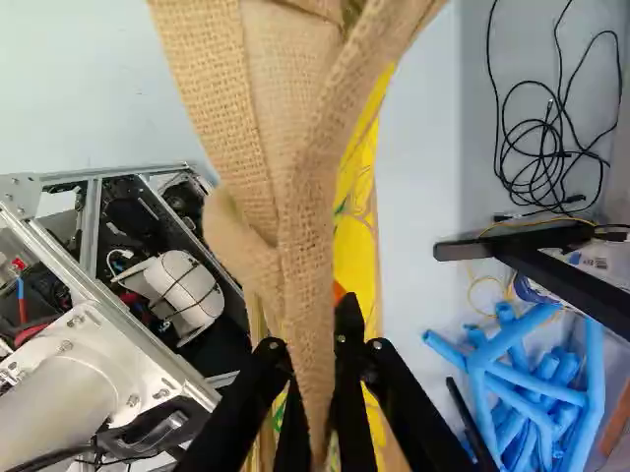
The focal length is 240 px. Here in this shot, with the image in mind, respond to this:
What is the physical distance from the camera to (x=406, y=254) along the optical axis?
2.980 feet

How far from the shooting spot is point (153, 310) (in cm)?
43.1

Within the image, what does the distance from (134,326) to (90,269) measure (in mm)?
99

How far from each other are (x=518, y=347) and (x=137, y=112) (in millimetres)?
1703

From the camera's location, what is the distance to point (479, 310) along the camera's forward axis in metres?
0.994

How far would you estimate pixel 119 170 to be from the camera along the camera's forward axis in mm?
445

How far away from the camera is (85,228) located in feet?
1.128

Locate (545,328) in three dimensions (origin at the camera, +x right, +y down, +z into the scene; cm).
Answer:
(100.5, 37.5, 103.8)

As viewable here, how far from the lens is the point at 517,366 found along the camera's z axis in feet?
3.341

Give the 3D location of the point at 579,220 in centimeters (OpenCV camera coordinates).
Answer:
(95.2, -9.3, 84.6)

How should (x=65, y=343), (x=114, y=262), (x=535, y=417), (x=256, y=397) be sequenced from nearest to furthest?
(x=256, y=397)
(x=65, y=343)
(x=114, y=262)
(x=535, y=417)

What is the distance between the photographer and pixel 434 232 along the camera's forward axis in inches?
34.51

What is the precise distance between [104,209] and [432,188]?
886 millimetres

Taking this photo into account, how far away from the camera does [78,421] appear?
0.923 ft

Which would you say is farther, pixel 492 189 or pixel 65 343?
pixel 492 189

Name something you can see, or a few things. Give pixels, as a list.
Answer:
- bag [286, 137]

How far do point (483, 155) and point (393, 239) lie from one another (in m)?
0.406

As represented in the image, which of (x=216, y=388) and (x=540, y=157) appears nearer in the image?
(x=216, y=388)
